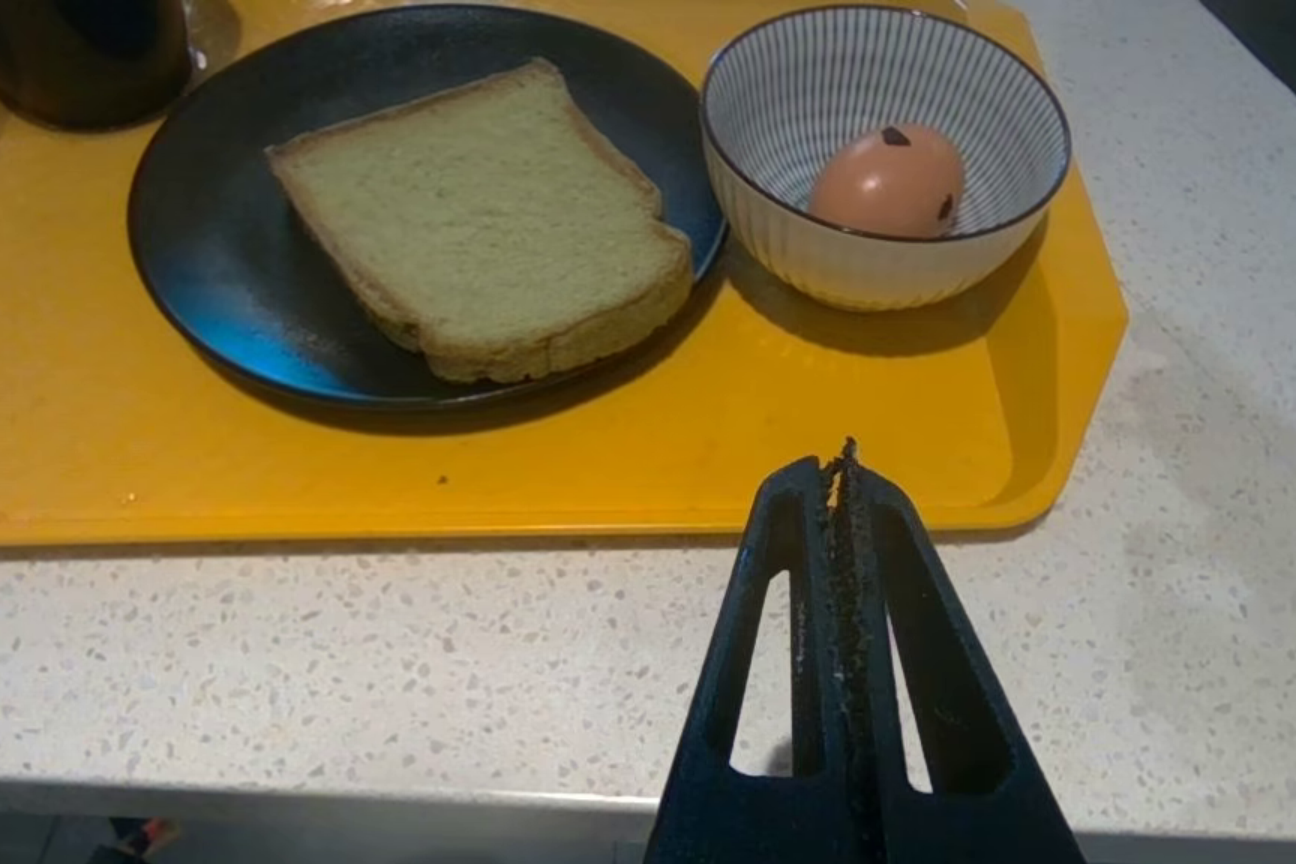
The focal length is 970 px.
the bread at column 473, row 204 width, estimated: 9.7 cm
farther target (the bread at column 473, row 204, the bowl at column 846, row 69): The bowl
